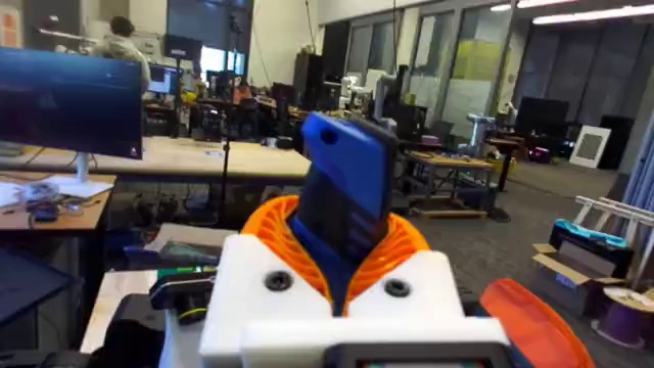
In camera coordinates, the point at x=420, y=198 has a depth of 4.55m.
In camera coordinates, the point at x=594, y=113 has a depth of 5.80m.
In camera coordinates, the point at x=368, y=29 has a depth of 6.27m.
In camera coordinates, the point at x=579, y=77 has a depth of 5.89m.
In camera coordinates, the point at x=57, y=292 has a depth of 0.67m.
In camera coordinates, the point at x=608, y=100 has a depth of 5.70m.
